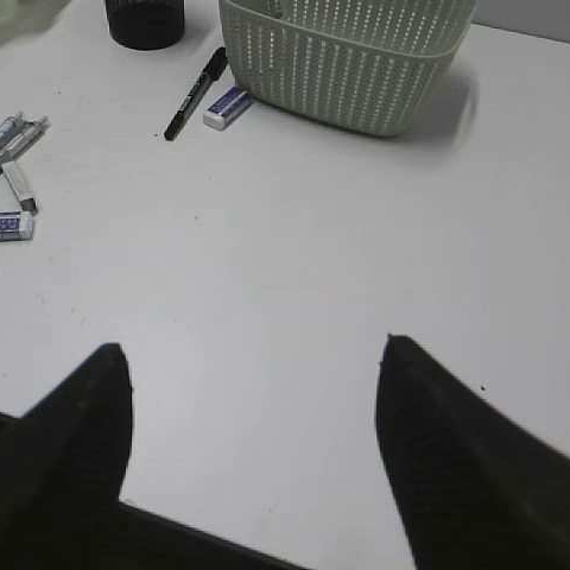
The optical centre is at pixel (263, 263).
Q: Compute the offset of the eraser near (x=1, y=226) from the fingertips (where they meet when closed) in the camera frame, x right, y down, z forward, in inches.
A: (-7.4, -2.0, 11.8)
